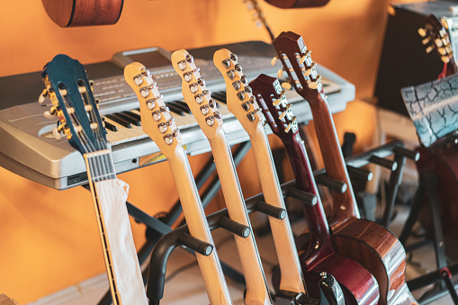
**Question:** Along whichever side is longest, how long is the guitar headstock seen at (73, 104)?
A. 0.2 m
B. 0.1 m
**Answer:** A. 0.2 m

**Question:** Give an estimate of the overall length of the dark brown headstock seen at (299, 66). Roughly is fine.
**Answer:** 0.2 m.

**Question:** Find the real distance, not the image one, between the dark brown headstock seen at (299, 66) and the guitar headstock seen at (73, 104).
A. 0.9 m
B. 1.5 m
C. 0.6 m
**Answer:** C. 0.6 m

